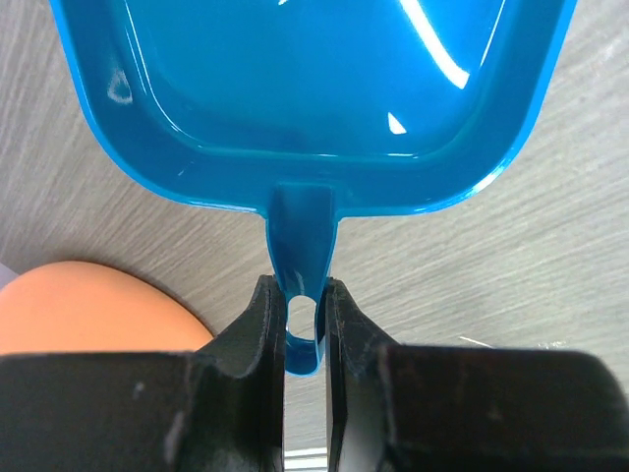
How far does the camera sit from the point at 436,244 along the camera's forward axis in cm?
20.1

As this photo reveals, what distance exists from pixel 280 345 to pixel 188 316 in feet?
0.78

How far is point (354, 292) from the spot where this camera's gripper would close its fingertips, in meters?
0.10

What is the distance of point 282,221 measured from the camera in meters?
0.12

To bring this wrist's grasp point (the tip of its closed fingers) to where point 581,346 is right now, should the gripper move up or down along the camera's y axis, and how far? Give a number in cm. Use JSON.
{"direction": "down", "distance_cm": 4.4}

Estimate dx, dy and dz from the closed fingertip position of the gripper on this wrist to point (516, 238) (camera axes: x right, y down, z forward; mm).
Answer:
(101, -18, 37)

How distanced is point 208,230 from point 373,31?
0.17 meters

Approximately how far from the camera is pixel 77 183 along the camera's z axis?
250mm

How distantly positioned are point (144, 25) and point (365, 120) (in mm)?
69

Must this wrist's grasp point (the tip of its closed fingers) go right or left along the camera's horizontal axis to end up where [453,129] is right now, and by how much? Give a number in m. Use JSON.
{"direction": "right", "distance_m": 0.044}

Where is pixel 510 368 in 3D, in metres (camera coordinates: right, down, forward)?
(0.017, 0.012, 0.034)

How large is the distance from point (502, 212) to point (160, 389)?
0.18 meters

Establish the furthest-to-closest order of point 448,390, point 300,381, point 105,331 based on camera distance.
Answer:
point 300,381
point 105,331
point 448,390

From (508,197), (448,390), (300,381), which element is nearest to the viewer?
(448,390)

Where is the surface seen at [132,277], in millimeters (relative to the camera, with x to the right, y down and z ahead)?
(-141, 30, 295)

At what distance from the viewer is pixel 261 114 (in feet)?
0.39

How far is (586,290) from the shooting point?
19.4 cm

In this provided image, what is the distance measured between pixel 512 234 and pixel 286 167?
0.12 m

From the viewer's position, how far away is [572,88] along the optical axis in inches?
5.48

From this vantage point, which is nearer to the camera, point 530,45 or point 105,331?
point 530,45

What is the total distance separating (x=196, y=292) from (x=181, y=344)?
0.04 meters

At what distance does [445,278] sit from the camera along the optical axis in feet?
0.70

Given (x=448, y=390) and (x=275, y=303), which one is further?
(x=275, y=303)

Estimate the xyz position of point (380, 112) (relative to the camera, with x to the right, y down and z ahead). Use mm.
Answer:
(20, -38, 115)

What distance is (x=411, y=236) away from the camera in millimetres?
203

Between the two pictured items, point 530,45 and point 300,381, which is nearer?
point 530,45

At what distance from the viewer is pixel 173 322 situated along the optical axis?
0.956ft
